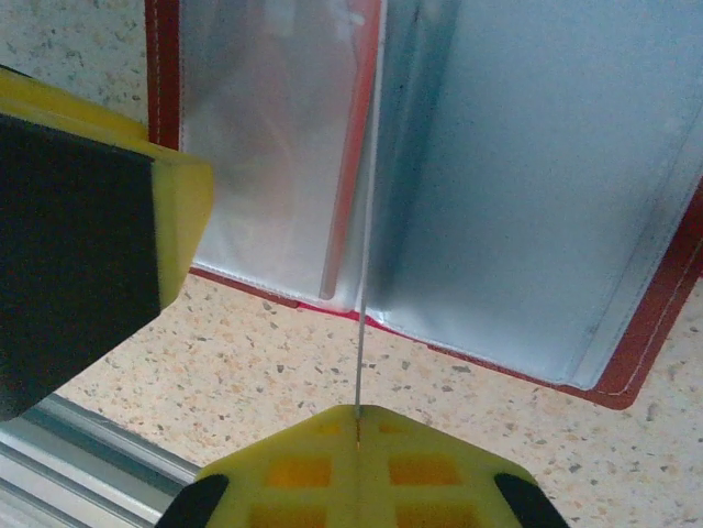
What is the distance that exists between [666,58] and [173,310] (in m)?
0.165

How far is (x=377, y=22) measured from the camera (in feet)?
0.331

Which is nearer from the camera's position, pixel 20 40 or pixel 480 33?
pixel 480 33

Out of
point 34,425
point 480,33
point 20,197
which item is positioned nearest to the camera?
point 20,197

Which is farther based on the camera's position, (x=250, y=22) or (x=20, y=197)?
(x=250, y=22)

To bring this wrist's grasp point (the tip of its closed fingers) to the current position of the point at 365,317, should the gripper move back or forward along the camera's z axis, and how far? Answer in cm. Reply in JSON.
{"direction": "forward", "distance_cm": 4.1}

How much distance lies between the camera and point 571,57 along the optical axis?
3.71 inches

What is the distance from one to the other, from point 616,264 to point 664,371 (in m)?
0.039

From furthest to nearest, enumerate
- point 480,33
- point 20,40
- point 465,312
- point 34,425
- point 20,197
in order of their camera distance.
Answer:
1. point 34,425
2. point 20,40
3. point 465,312
4. point 480,33
5. point 20,197

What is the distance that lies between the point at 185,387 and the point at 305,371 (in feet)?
0.186

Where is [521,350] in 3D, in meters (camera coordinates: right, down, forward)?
(0.047, 0.023, 0.120)

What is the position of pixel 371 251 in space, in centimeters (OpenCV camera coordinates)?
(0.5, -0.5, 12.2)

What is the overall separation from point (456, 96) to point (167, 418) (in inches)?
6.67

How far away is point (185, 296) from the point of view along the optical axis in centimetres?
15.9

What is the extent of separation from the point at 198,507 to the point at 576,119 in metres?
0.106

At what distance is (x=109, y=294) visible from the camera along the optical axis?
87 millimetres

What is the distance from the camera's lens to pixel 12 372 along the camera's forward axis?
0.078 m

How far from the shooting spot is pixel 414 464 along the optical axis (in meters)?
0.071

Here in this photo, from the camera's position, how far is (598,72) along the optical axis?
0.094 meters

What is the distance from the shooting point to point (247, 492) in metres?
0.060

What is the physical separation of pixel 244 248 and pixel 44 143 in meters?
0.068

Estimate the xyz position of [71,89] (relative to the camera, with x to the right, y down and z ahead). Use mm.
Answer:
(-96, -61, 145)

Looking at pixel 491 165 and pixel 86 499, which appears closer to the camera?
pixel 491 165

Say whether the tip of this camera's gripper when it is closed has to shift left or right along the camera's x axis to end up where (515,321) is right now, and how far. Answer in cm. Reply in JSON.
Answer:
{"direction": "right", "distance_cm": 4.3}

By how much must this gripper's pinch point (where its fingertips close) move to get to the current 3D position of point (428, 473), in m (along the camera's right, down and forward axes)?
(0.011, 0.000, -0.022)

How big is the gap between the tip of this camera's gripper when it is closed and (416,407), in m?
0.058

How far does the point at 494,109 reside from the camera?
0.102 metres
